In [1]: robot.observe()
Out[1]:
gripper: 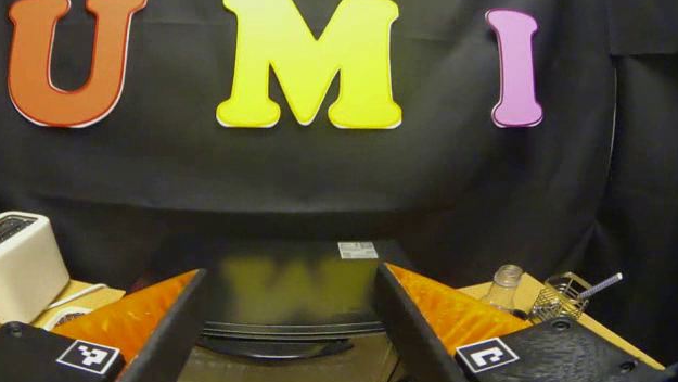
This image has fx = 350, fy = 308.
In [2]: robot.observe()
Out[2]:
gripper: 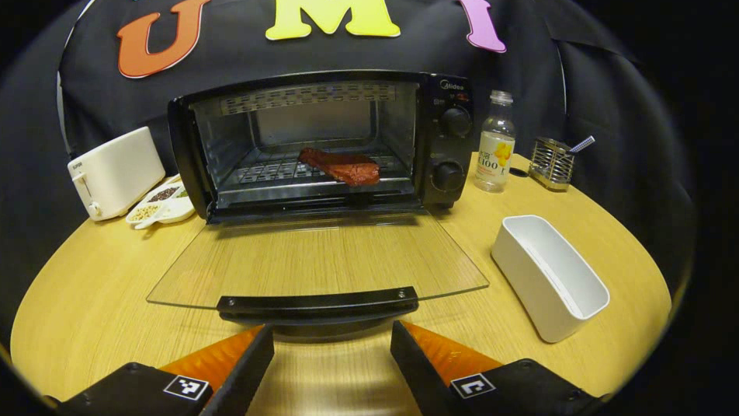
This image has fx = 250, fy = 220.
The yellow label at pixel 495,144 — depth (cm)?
33.3
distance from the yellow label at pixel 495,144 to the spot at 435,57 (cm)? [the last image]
38.5
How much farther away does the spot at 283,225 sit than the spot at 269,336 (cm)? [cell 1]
34.3
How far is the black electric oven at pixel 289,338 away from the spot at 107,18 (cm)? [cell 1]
60.7
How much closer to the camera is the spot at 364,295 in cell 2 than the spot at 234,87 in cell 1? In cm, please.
36.5
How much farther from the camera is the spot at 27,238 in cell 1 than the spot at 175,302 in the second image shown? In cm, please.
18.6
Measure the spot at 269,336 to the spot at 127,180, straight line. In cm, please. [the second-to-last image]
42.2
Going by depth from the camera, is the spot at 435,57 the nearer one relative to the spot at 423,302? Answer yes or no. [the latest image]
no
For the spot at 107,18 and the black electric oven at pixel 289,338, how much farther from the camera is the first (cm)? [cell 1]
17.1
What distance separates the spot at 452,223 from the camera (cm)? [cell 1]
69.6
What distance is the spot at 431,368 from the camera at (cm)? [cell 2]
8.4
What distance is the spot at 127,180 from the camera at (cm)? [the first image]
50.8
